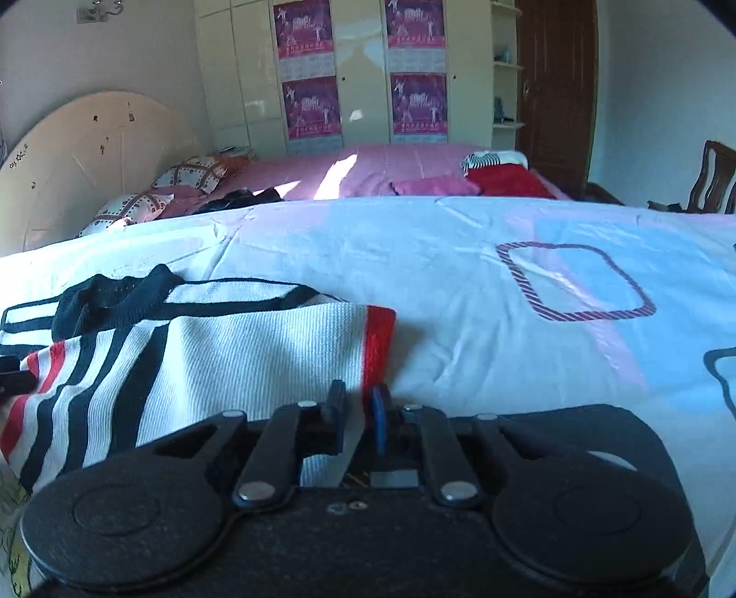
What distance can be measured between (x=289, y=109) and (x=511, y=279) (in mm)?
2477

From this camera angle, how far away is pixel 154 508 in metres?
0.047

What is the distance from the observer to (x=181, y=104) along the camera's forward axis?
5.780ft

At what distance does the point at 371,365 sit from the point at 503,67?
9.858ft

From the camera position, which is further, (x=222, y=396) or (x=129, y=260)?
(x=129, y=260)

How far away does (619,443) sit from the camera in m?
0.124

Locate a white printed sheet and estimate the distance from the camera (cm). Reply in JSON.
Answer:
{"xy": [460, 258], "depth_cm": 26.3}

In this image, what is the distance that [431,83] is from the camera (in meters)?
1.988

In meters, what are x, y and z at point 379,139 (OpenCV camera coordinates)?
(0.124, -1.276, 2.272)

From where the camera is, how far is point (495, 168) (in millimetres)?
1172

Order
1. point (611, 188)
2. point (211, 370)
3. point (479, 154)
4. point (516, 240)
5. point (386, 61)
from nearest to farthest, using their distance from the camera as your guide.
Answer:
point (211, 370) → point (516, 240) → point (479, 154) → point (386, 61) → point (611, 188)

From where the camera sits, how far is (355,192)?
3.646ft

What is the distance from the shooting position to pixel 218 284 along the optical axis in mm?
252

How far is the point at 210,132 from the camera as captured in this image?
7.213ft

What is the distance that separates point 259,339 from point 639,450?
0.207 m

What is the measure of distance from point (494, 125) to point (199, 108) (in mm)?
2221

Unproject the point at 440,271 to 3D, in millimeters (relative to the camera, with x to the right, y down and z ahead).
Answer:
(58, -32, 251)

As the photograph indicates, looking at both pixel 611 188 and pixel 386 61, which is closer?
pixel 386 61
